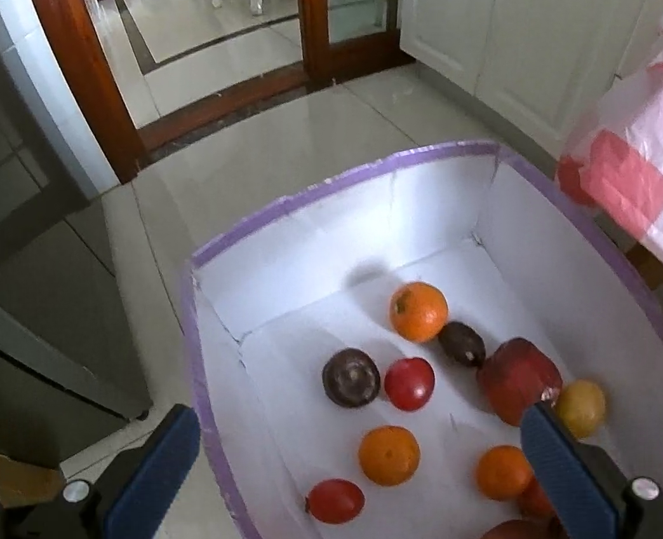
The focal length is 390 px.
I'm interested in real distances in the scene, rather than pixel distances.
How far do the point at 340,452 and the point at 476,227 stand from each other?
0.23 meters

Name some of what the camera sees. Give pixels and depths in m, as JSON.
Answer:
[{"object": "box", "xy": [655, 313], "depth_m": 0.179}]

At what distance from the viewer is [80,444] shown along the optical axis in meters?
0.64

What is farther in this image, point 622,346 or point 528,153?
point 528,153

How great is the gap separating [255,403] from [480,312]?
194 mm

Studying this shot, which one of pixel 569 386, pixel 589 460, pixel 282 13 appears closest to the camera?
pixel 589 460

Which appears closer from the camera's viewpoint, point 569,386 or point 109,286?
point 569,386

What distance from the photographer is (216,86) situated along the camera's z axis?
4.491 ft

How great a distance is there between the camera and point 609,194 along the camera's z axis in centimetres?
15.6

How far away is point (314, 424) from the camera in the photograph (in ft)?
0.88

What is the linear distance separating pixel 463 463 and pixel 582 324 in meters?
0.14

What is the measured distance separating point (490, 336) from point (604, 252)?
0.390 feet

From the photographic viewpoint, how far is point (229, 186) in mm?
1054

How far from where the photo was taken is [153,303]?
34.12 inches

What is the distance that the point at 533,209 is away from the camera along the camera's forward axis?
0.26 meters

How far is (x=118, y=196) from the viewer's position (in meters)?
1.09

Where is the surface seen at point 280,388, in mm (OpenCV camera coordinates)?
(-39, 89, 284)

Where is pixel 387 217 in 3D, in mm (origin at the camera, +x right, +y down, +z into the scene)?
(41, -39, 287)
